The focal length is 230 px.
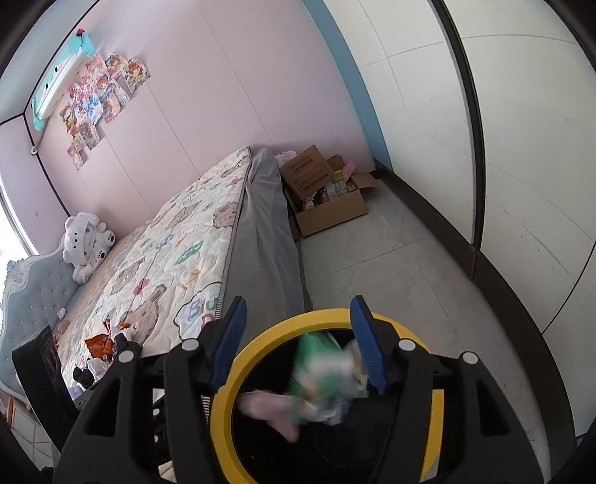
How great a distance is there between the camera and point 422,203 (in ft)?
3.138

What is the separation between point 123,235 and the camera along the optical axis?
1805mm

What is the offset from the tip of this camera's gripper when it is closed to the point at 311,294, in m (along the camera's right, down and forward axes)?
(0.058, 0.213, 0.935)

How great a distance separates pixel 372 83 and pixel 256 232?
871mm

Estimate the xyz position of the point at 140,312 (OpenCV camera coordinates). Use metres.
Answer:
(-0.387, 0.172, 0.440)

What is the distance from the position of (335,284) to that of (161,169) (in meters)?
1.546

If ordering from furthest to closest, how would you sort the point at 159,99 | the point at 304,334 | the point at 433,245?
1. the point at 159,99
2. the point at 433,245
3. the point at 304,334

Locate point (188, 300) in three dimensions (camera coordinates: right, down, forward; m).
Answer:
(-0.215, 0.115, 0.398)

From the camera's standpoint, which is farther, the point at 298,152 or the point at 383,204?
the point at 298,152

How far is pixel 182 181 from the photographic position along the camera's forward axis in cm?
158.7

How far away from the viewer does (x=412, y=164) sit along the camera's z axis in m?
0.896

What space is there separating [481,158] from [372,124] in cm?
87.2

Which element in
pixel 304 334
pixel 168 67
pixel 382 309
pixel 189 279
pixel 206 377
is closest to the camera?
pixel 206 377

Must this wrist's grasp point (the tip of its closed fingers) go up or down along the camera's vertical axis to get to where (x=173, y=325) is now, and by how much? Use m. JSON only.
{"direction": "down", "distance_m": 0.117}

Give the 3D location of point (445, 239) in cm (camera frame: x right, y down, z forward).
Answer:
(62.9, -0.7, 84.5)

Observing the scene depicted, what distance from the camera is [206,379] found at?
0.218 feet

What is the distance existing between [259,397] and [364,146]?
1630mm

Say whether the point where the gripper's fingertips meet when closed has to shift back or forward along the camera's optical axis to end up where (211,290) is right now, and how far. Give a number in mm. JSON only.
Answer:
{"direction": "forward", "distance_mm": 260}

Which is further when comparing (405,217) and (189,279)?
(405,217)

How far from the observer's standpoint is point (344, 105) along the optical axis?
1331mm

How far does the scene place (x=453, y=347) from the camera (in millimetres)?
577

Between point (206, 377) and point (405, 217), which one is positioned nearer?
point (206, 377)

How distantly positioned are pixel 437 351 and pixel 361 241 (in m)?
0.714

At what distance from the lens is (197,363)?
2.87 inches

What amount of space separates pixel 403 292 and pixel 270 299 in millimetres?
602

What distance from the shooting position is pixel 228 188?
903 mm

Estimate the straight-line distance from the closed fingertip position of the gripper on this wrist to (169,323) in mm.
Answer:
361
